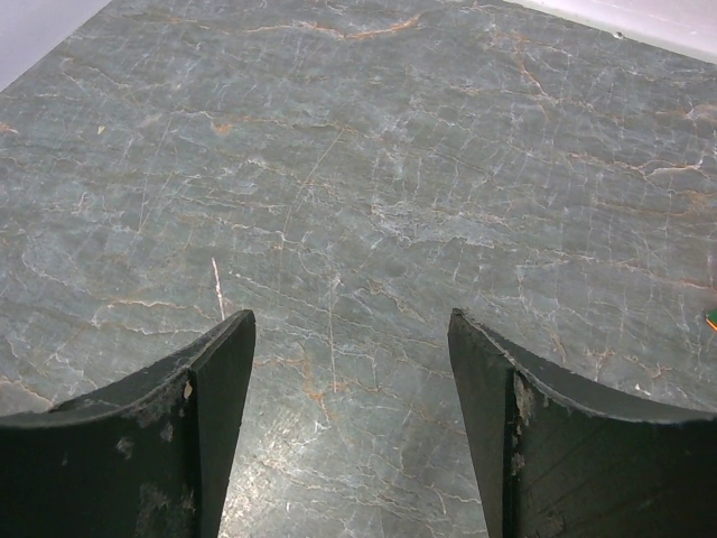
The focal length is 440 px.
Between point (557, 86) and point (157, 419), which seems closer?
point (157, 419)

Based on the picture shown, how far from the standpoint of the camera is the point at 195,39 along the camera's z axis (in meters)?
0.458

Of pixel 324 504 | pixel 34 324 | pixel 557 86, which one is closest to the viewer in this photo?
pixel 324 504

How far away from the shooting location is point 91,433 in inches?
2.26

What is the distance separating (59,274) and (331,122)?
259 mm

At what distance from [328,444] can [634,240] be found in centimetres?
25.2

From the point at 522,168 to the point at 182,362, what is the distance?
1.023 feet

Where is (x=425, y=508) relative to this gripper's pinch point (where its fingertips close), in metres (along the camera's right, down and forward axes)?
(0.042, 0.121, 0.105)

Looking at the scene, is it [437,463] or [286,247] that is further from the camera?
[286,247]

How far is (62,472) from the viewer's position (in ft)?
0.171

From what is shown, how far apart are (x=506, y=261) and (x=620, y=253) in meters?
0.078

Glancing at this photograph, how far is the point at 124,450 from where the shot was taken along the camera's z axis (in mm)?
66

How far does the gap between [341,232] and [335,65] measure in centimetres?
18.3

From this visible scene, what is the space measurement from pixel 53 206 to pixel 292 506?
329 mm

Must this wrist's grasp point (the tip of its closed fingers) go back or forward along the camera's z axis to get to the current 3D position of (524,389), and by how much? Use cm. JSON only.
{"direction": "back", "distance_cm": 6.4}

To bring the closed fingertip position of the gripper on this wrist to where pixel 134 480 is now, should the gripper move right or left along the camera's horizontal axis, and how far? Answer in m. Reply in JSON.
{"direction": "left", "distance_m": 0.033}

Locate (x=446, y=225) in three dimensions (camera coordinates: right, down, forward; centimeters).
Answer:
(6.7, -3.3, 32.9)

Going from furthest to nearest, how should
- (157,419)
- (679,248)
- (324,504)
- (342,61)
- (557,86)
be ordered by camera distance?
(342,61)
(557,86)
(679,248)
(324,504)
(157,419)

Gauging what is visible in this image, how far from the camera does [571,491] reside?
67 millimetres

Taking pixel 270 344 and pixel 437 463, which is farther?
pixel 270 344

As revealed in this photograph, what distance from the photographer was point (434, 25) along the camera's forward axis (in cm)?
42.2

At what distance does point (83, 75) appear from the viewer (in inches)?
17.97

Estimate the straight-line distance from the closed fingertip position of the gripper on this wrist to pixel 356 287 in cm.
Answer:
16.8

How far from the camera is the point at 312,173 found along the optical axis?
365 mm

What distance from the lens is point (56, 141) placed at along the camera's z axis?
1.378 ft

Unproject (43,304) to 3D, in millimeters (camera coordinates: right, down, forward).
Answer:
(-249, 28, 345)

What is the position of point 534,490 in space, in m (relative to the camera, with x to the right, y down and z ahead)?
(0.033, 0.041, 0.081)
